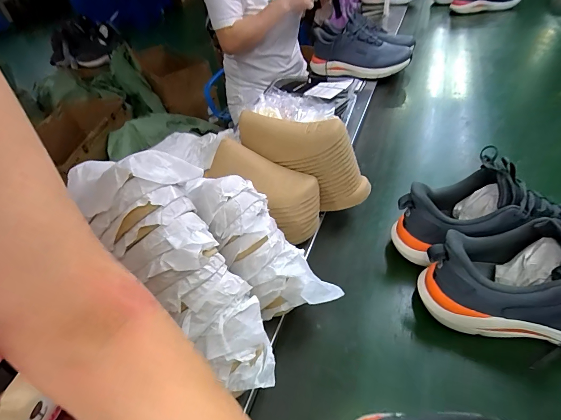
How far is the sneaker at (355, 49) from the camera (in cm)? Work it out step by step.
Opposite edges: (313, 50), (411, 60)
Physical span across the view ~ 32.8 cm
Span in pixels = sqrt((411 - 313)**2 + (60 - 50)**2) = 99 px
Focal length ~ 320 px
Distance = focal length * physical span / span in pixels = 320 * 32.8 / 99 = 106.0 cm
